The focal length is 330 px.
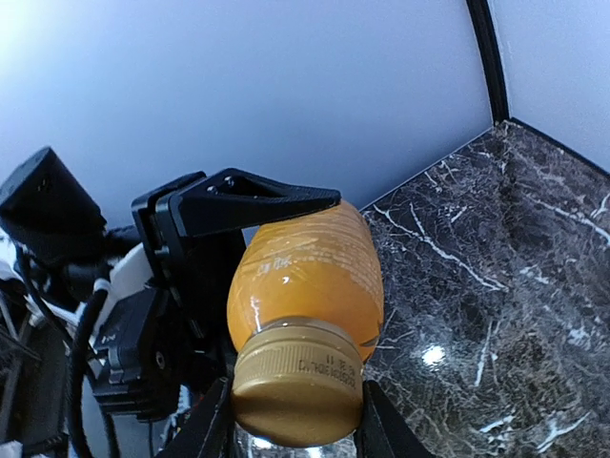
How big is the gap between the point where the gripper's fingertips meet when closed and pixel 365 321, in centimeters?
3.4

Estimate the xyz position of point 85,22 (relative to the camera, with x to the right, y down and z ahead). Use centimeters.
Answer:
(-30.2, -29.7, 33.4)

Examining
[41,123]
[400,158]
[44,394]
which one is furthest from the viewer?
[44,394]

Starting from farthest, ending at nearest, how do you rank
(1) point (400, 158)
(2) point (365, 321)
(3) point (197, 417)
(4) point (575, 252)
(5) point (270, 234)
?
(1) point (400, 158)
(4) point (575, 252)
(5) point (270, 234)
(2) point (365, 321)
(3) point (197, 417)

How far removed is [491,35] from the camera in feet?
1.542

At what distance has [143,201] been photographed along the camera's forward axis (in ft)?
0.500

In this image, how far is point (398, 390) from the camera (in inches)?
13.94

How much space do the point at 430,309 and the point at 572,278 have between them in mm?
205

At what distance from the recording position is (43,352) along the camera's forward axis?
2.501 metres

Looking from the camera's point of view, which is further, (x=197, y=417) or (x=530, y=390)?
(x=530, y=390)

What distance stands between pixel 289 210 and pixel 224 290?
0.191 feet

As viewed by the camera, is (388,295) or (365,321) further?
(388,295)

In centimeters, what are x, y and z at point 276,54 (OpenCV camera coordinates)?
(-2.9, -26.4, 44.6)

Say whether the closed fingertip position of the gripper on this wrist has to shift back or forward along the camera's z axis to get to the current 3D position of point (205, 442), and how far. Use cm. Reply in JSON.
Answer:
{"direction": "back", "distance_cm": 3.2}

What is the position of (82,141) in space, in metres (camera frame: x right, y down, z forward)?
(-0.341, -0.141, 0.432)

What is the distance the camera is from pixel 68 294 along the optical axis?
0.643ft

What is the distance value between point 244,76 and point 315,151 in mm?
178

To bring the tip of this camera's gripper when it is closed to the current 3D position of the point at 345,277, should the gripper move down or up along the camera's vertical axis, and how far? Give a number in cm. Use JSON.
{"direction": "up", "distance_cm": 3.6}

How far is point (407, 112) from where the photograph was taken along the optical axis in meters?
0.555

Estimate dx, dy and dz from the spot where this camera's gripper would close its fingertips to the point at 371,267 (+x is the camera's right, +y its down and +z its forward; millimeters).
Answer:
(28, -38, 27)

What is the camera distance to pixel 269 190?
172 millimetres

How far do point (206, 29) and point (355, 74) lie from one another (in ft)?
0.814

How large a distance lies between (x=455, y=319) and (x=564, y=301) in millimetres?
151

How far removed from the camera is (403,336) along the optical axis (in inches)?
15.73

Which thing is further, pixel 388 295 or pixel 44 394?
pixel 44 394

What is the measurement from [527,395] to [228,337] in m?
0.334

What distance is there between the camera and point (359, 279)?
0.111 metres
